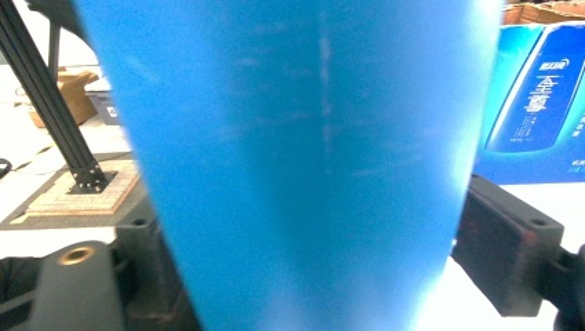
* **pixel (48, 164) depth from viewpoint:** 2.1 m
* **pixel (112, 170) depth from viewpoint:** 1.9 m
* **pixel (69, 164) depth from viewpoint:** 1.7 m
* **pixel (88, 217) depth from viewpoint:** 1.6 m
* **pixel (32, 251) depth from viewpoint:** 1.4 m
